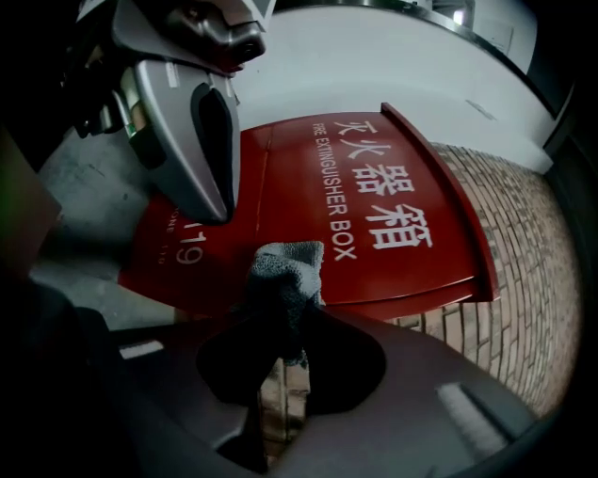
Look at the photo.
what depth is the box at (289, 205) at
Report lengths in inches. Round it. 6 inches or so.
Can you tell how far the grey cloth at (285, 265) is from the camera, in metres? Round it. The grey cloth at (285, 265) sits about 0.11 metres away.
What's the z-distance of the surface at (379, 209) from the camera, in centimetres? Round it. Approximately 13 centimetres.
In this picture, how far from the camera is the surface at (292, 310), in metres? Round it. 0.10 metres.
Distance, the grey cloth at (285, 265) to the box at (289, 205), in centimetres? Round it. Just about 7 centimetres.
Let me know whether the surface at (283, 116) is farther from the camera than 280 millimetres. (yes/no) Yes.
